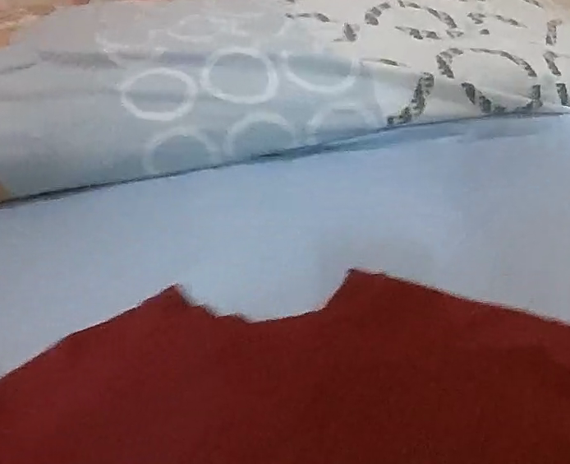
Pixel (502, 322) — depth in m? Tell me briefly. Roughly 0.359 m from the viewpoint.
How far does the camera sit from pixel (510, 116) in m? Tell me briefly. I'd estimate 0.654 m.
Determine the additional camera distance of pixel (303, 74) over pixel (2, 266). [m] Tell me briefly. It's 0.128 m deeper.
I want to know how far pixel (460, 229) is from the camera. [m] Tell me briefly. It's roughly 0.480 m from the lens.
